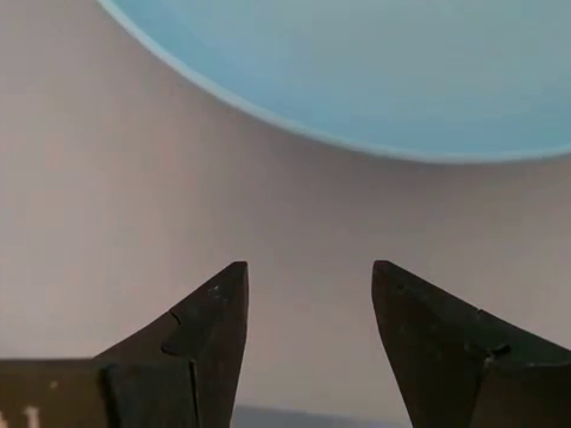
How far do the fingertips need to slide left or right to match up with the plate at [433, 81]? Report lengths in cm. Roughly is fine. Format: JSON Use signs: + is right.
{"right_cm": 4}
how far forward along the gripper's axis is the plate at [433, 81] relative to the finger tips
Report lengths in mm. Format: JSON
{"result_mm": 38}
